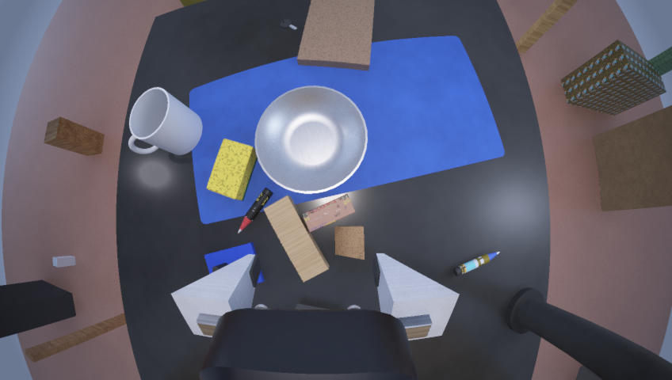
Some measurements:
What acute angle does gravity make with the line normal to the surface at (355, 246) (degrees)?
57

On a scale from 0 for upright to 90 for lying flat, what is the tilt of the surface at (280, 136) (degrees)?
60

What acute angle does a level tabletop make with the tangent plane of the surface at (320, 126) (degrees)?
0

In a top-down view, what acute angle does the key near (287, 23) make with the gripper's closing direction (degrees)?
40

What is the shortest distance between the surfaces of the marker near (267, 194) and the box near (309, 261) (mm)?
7

